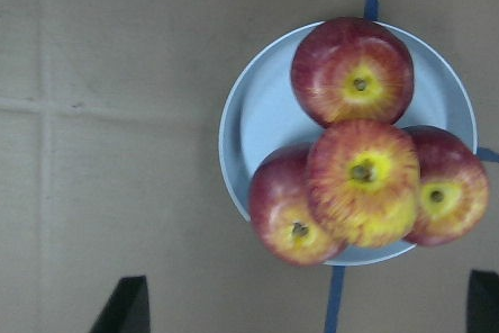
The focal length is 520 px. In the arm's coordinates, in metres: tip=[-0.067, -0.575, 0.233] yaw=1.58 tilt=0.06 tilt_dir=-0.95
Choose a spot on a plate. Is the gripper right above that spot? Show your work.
Plate: at (265, 119)
Going straight down, the gripper lands at: (299, 151)
Offset right in the image: about -0.024 m
Offset up in the image: about 0.013 m
Image right, in the arm's axes = (cos(yaw), sin(yaw)) = (cos(1.58), sin(1.58)) = (-0.009, 1.000)
Image up, in the arm's axes = (-sin(yaw), cos(yaw)) = (-1.000, -0.009)
Move = offset right * image right + offset up * image up = -0.024 * (-0.009, 1.000) + 0.013 * (-1.000, -0.009) = (-0.013, -0.024) m
New position = tip + move = (-0.067, -0.575) + (-0.013, -0.024) = (-0.080, -0.599) m
Length of the move = sqrt((-0.013)^2 + (-0.024)^2) = 0.027 m
Lined up (within 0.02 m)? 0.027 >= 0.02, so no
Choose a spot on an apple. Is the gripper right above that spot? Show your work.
Apple: at (352, 69)
Going straight down, the gripper lands at: (299, 151)
Offset right in the image: about 0.032 m
Offset up in the image: about 0.056 m
Image right, in the arm's axes = (cos(yaw), sin(yaw)) = (cos(1.58), sin(1.58)) = (-0.009, 1.000)
Image up, in the arm's axes = (-sin(yaw), cos(yaw)) = (-1.000, -0.009)
Move = offset right * image right + offset up * image up = 0.032 * (-0.009, 1.000) + 0.056 * (-1.000, -0.009) = (-0.056, 0.031) m
New position = tip + move = (-0.067, -0.575) + (-0.056, 0.031) = (-0.123, -0.544) m
Length of the move = sqrt((-0.056)^2 + 0.031^2) = 0.064 m
Lined up (within 0.02 m)? 0.064 >= 0.02, so no
